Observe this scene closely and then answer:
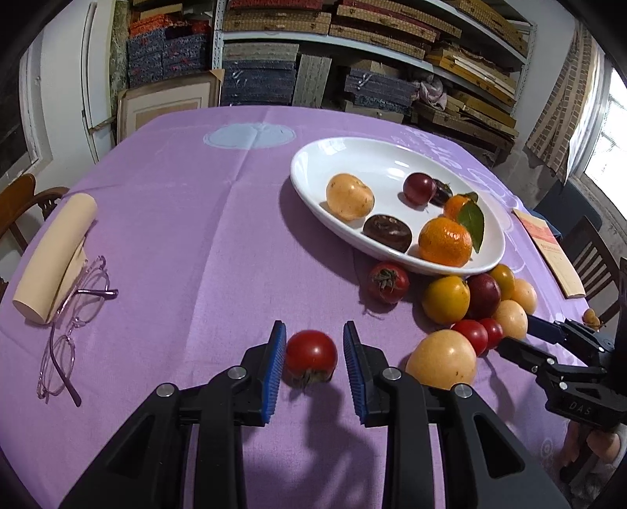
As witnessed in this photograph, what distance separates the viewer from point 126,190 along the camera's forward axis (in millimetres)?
230

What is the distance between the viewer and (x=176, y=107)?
2.907 ft

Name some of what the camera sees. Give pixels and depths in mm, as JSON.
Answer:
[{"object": "purple-clothed worktop", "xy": [196, 215], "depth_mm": 213}, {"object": "small glossy red tomato", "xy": [312, 352], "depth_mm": 107}, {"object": "white plate", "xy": [314, 157], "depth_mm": 263}]

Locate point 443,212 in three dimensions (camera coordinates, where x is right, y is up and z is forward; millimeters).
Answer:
(148, 63, 246)

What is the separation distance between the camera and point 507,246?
0.880 ft

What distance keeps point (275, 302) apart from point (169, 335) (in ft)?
0.257

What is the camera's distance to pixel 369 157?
313mm

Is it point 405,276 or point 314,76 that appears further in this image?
point 314,76

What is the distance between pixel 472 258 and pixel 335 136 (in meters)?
0.335

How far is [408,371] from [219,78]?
1.350 m

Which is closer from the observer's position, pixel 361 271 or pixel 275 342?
pixel 275 342

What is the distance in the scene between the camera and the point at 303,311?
164 millimetres

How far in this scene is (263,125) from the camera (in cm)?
41.0

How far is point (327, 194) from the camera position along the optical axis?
0.665 feet

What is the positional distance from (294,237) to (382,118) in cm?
130.4

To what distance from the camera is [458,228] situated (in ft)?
0.562

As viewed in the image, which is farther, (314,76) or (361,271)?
(314,76)

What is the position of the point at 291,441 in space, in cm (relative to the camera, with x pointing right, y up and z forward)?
(-1.3, -9.6, 10.7)
